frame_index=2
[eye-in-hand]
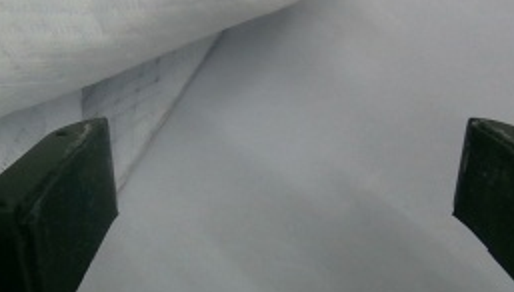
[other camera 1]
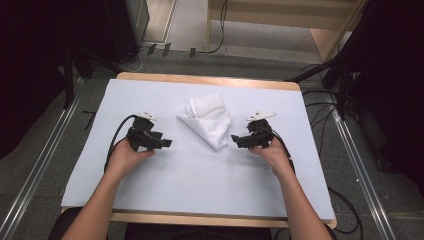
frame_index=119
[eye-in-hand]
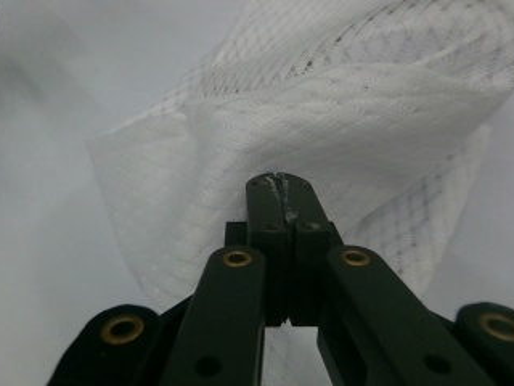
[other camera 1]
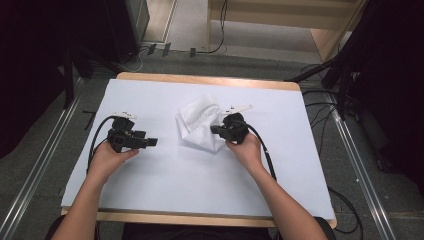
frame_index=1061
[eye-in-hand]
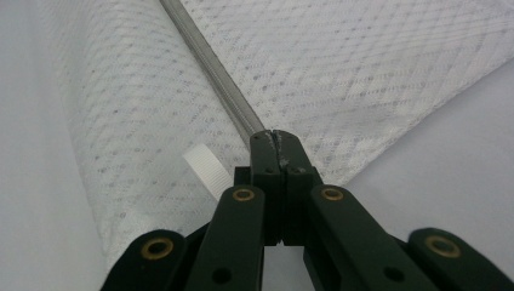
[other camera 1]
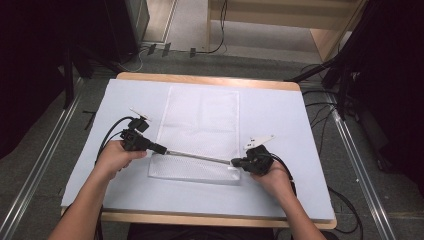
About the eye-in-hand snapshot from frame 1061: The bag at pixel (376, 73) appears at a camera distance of 0.11 m.
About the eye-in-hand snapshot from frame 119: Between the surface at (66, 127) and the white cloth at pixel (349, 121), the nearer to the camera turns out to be the white cloth at pixel (349, 121).
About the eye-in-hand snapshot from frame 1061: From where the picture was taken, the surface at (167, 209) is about 0.09 m away.
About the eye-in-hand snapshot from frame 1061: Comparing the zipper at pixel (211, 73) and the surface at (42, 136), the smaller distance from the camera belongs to the zipper at pixel (211, 73).
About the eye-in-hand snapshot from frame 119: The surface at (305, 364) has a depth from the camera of 0.13 m.
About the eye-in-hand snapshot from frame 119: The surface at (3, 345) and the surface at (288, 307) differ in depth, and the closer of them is the surface at (288, 307).
